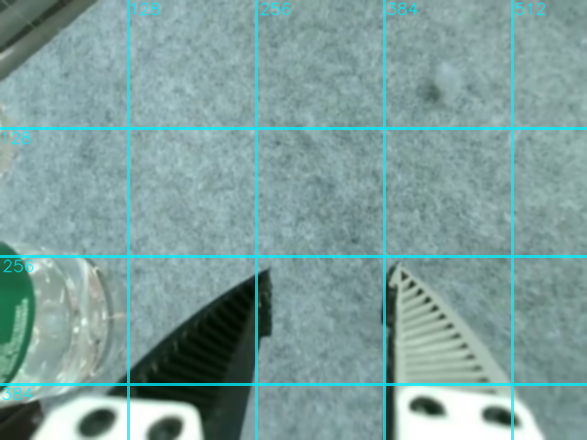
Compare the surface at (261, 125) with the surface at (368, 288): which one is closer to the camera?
the surface at (368, 288)
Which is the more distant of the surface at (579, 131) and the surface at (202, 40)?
the surface at (202, 40)
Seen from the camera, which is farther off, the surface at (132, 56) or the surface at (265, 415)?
the surface at (132, 56)
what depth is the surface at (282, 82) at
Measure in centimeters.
21.1 cm
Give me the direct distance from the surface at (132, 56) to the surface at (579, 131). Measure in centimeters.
22.7 cm
